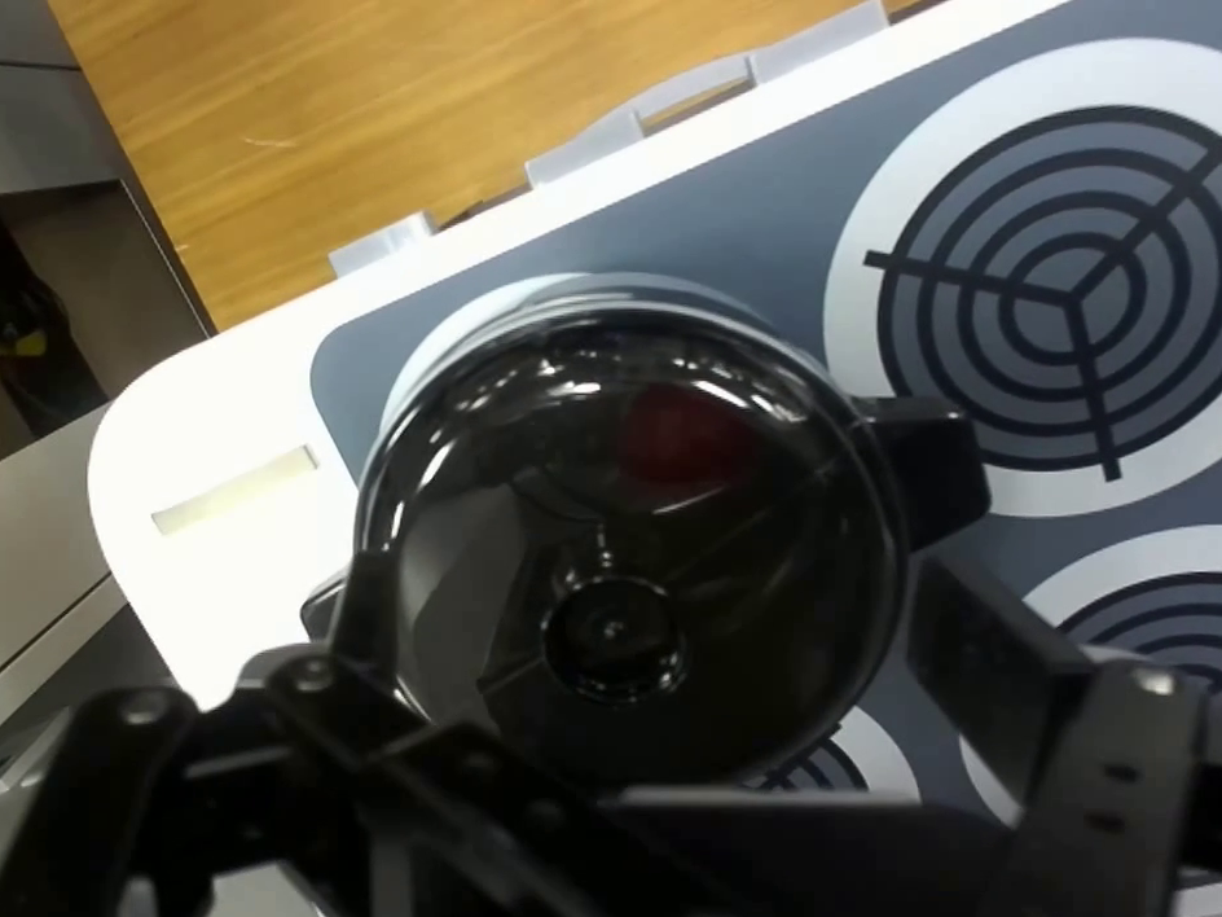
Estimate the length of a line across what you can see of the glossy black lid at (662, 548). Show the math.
True span ≈ 12.1 cm
Edges: (386, 433), (888, 642)
Apparent span = √((888 - 386)² + (642 - 433)²) = 544 px
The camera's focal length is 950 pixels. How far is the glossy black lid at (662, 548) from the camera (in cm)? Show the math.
Depth = focal length · true span / apparent span = 950 · 12.1 / 544 = 21.1 cm
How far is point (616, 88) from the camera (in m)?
0.714
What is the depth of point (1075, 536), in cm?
26.1
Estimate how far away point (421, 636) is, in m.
0.219
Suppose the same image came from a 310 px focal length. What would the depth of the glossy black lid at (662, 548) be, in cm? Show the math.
Depth = focal length · true span / apparent span = 310 · 12.1 / 544 = 6.9 cm
